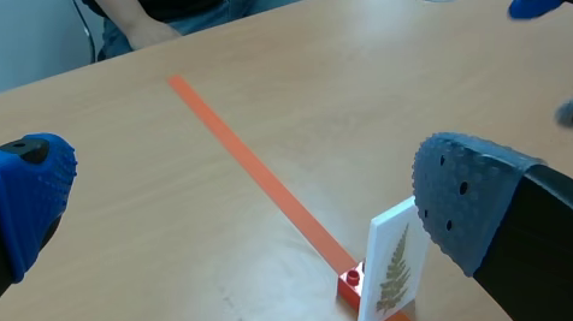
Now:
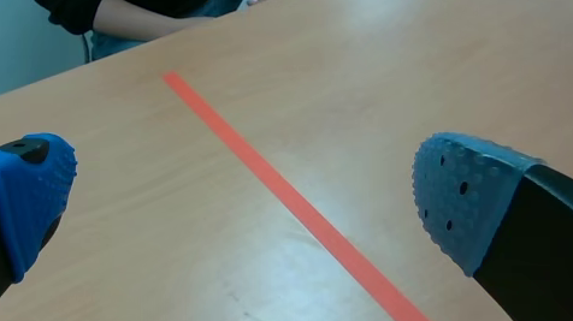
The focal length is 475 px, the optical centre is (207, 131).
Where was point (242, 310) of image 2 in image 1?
[237, 316]
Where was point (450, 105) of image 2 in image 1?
[454, 120]
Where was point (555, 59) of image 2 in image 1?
[561, 80]
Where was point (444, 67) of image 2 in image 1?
[449, 83]
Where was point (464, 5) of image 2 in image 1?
[471, 22]
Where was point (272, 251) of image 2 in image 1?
[269, 259]
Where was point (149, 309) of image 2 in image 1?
[144, 311]
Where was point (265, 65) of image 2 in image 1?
[270, 73]
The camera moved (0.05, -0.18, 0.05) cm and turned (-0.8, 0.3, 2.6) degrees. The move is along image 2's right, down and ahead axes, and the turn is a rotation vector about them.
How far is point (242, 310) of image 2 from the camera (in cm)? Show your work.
Same point in image 1: (237, 316)
Lens distortion: small
With the camera's turn undone = (237, 316) rotated by (0.8, -0.3, -2.6) degrees = (243, 307)
Shift in y = 307 - 310 = -3 px, too small to triangulate
Depth ≈ 34.8 cm
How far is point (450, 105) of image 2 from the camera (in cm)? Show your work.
Same point in image 1: (454, 120)
Lens distortion: small
With the camera's turn undone = (454, 120) rotated by (0.8, -0.3, -2.6) degrees = (450, 102)
Shift in y = 102 - 105 = -3 px, too small to triangulate
Depth ≈ 50.6 cm
